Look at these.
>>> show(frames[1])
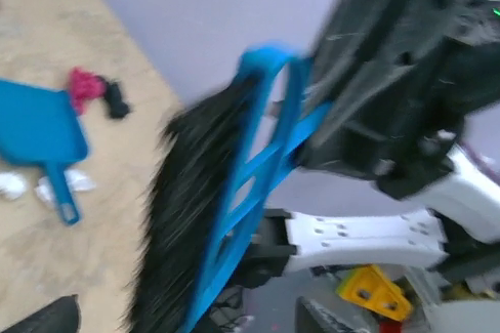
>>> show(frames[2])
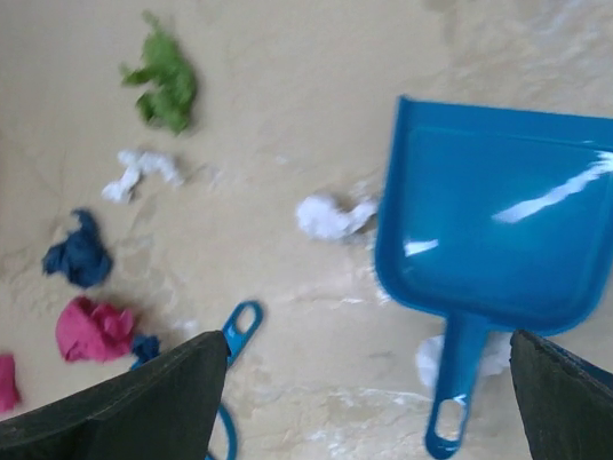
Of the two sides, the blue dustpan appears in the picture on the right.
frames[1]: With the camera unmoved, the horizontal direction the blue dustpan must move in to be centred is right.
